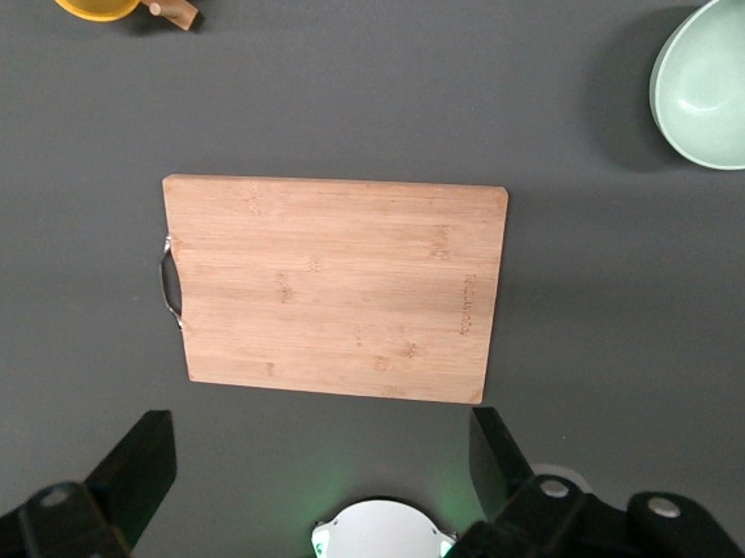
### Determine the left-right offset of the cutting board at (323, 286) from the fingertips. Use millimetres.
For the cutting board at (323, 286): 23mm left.

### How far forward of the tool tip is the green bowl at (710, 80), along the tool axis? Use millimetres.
Looks like 263mm.

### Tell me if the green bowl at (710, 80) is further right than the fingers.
yes

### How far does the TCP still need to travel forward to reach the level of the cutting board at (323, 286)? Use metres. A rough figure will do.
Roughly 0.35m.

